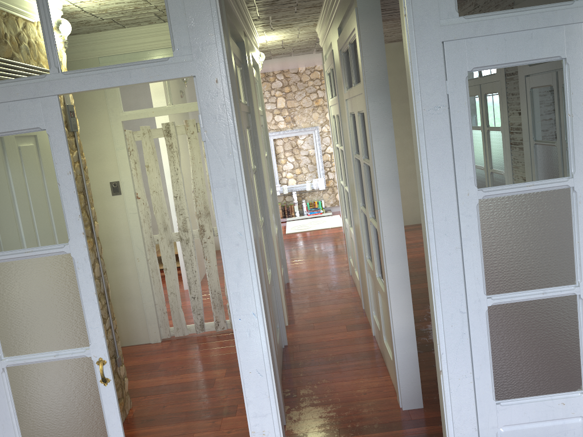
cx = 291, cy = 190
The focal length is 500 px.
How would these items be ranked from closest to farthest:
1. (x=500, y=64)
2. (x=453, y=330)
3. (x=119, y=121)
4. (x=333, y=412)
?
1. (x=500, y=64)
2. (x=453, y=330)
3. (x=333, y=412)
4. (x=119, y=121)

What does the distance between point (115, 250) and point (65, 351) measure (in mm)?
2941

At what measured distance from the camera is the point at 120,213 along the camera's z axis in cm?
481

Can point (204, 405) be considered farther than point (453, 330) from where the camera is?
Yes

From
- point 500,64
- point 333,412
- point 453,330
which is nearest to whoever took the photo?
point 500,64

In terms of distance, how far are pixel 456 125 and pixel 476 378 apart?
1015 mm

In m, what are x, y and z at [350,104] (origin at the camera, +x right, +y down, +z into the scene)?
(0.46, -0.67, 3.94)

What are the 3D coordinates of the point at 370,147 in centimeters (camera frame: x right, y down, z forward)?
(49, -27, 314)

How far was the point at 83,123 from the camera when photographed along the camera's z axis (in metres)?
4.70

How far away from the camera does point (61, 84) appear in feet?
6.10

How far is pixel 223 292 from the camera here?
20.5 ft

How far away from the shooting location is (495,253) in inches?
77.6

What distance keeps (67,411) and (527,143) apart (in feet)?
6.95

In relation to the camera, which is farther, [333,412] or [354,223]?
[354,223]

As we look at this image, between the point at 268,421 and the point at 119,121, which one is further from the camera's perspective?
the point at 119,121

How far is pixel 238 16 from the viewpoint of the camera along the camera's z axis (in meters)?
3.78

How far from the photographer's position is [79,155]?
346 cm

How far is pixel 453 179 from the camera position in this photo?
1.91 meters

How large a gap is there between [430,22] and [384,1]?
333cm

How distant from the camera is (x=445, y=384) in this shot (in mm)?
2032

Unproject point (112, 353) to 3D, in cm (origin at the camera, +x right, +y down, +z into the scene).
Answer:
(-128, 117, 361)

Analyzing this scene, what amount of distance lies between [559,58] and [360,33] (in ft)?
4.42

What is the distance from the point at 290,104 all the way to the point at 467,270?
851 centimetres
